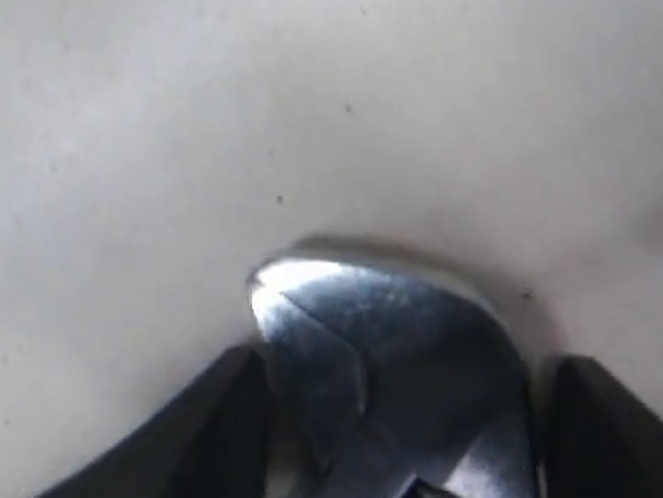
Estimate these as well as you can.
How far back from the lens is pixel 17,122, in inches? around 5 in
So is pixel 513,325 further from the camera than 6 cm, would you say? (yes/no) yes
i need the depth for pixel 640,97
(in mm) around 107 mm
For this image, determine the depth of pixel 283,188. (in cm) around 12 cm
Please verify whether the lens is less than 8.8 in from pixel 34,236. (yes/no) yes
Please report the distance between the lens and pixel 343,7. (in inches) around 4 in
